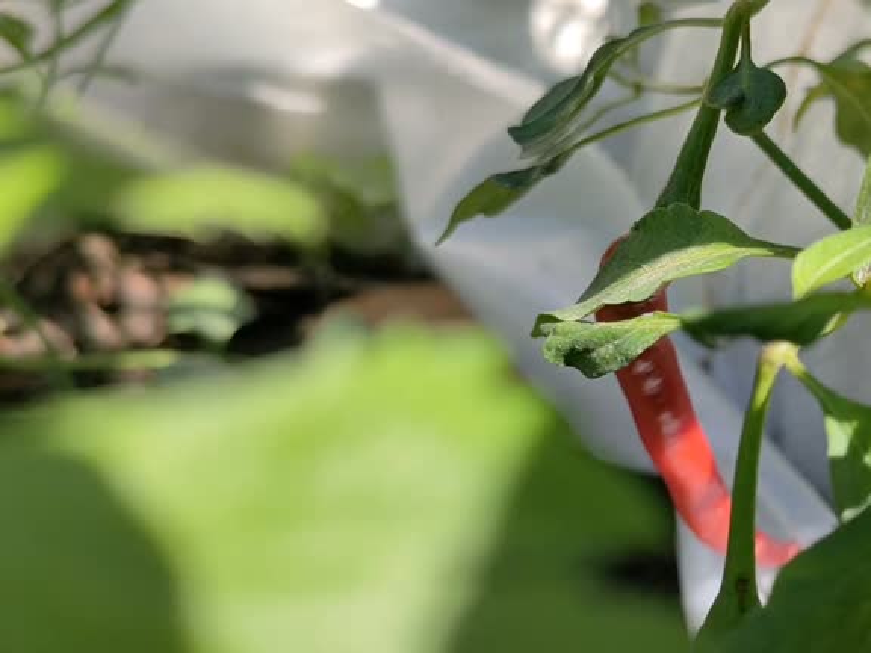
the green stem at (x=746, y=493) camera range = 368 mm
the green leaf at (x=666, y=259) depth (from camera) = 389 mm
dist the green stem at (x=746, y=493) to the green leaf at (x=666, y=259) = 60 mm
straight-line distance pixel (x=248, y=505) to pixel (x=182, y=413) = 32 mm
est. distance pixel (x=200, y=537) to pixel (x=167, y=541) = 12 mm
depth at pixel (x=167, y=541) = 283 mm
depth to pixel (x=182, y=413) = 298 mm
